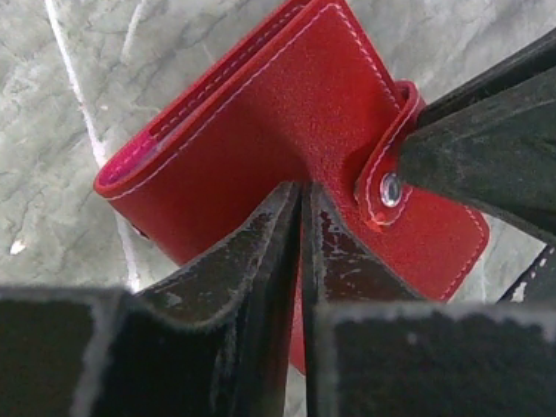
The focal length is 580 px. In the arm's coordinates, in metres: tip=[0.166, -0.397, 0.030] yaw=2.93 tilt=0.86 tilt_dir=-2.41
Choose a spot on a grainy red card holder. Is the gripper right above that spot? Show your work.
Grainy red card holder: pixel (295, 93)
Where the gripper would land: (281, 176)
Offset right in the picture ≈ -0.006 m (as if seen from straight overhead; perspective puts the point's pixel right of the landing spot)
Offset up in the picture ≈ 0.027 m
Picture right, in the arm's axes = (cos(yaw), sin(yaw)) = (cos(2.93), sin(2.93)) = (-0.978, 0.210)
Picture up, in the arm's axes = (-sin(yaw), cos(yaw)) = (-0.210, -0.978)
Move = offset right × picture right + offset up × picture up = -0.006 × (-0.978, 0.210) + 0.027 × (-0.210, -0.978) = (0.000, -0.028) m
Goal = tip + move = (0.166, -0.397) + (0.000, -0.028) = (0.166, -0.425) m
Distance to move = √(0.000² + (-0.028)²) = 0.028 m
Lined up (within 0.02 m)? 0.028 ≥ 0.02, so no
